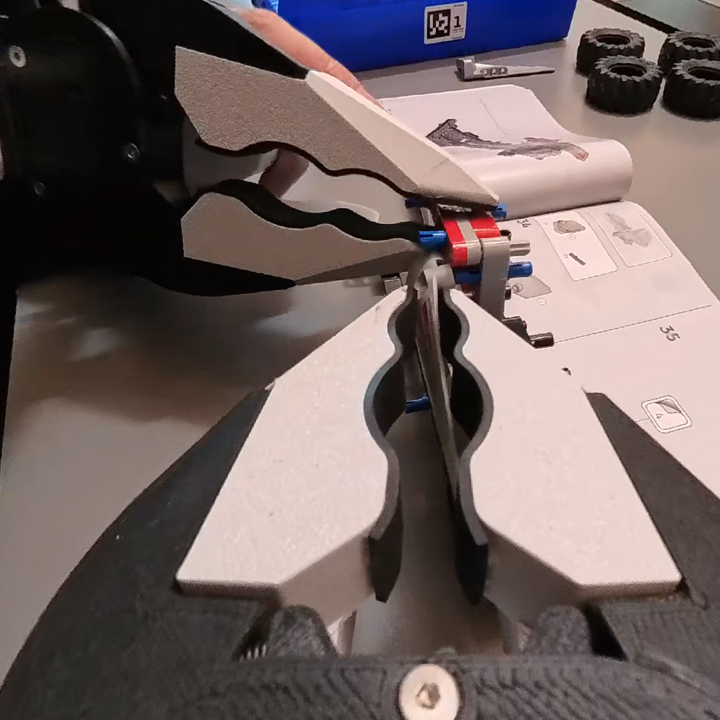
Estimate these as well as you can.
Prompt: distance from camera to the spot at pixel (x=607, y=175)?
Response: The distance from the camera to the spot at pixel (x=607, y=175) is 28.7 cm.

Prompt: camera to the spot at pixel (x=224, y=373) distance pls
Response: From where the picture was taken, the spot at pixel (x=224, y=373) is about 24.5 cm away.

Prompt: How much distance separates the camera from the spot at pixel (x=714, y=362)?
Response: Seen from the camera, the spot at pixel (x=714, y=362) lies at a depth of 21.6 cm.

